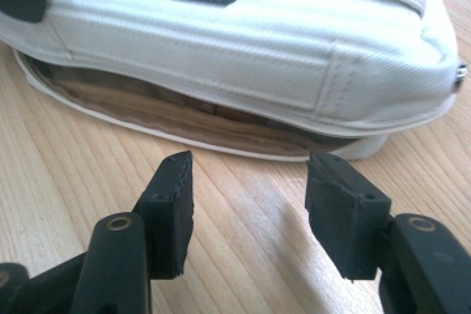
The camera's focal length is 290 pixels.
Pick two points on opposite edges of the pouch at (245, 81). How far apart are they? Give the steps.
True span: about 20.8 cm
Endpoints: (29, 81), (463, 81)
Apparent span = 463 - 29 = 434 px
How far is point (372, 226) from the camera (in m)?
0.070
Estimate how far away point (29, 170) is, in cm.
14.3
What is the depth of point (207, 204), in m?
0.131
